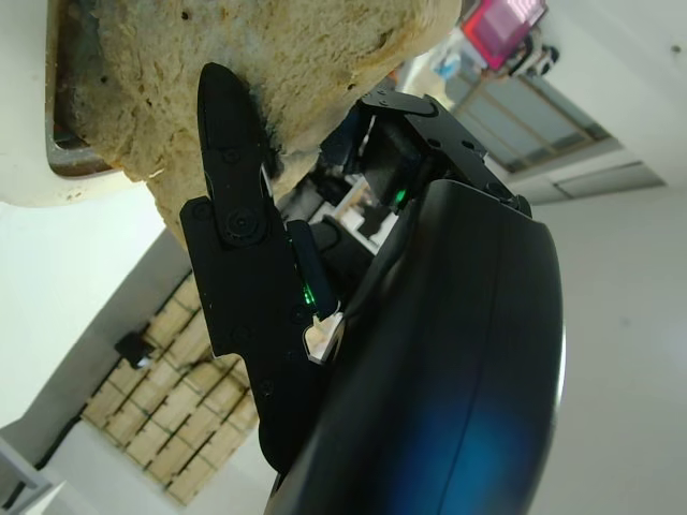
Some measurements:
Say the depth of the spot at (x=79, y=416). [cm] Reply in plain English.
The distance from the camera to the spot at (x=79, y=416) comes out to 284 centimetres.
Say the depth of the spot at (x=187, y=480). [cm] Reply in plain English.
The distance from the camera to the spot at (x=187, y=480) comes out to 279 centimetres.
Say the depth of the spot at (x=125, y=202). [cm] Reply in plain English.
The distance from the camera to the spot at (x=125, y=202) comes out to 44 centimetres.
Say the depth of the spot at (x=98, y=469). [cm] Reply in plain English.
The distance from the camera to the spot at (x=98, y=469) comes out to 278 centimetres.
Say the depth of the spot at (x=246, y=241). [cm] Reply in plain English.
The distance from the camera to the spot at (x=246, y=241) comes out to 7 centimetres.
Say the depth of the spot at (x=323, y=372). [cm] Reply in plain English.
The distance from the camera to the spot at (x=323, y=372) comes out to 7 centimetres.
